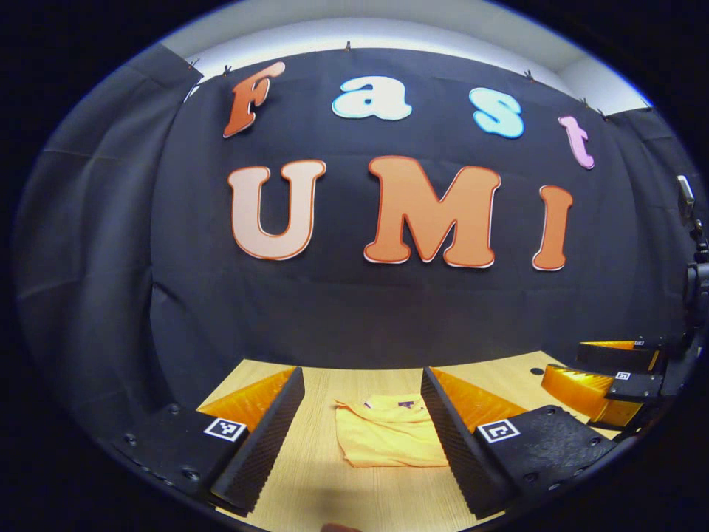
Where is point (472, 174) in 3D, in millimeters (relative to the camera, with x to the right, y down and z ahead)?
(339, -307, 579)

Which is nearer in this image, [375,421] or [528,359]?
[375,421]

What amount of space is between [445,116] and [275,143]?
54.7 centimetres

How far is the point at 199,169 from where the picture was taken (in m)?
0.593

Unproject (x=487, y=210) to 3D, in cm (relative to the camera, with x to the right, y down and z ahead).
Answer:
(38.1, -18.2, 58.6)

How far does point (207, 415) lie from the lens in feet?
0.203

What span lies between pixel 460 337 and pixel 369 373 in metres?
0.315

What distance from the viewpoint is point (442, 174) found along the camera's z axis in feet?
1.937

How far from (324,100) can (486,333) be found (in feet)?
3.328

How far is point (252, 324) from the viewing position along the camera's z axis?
66.6 centimetres

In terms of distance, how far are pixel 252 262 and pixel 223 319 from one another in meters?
0.233

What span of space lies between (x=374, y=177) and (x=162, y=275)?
0.718 meters

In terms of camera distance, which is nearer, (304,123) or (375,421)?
(375,421)

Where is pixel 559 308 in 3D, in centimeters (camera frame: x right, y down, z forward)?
(75.6, 17.4, 61.6)

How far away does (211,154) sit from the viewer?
1.983ft

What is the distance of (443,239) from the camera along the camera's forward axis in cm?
60.8

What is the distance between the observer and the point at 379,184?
0.606 metres

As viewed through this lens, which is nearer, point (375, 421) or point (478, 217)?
point (375, 421)

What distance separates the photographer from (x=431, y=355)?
0.669m

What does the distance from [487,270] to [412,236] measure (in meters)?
0.254

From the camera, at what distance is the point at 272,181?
0.622m
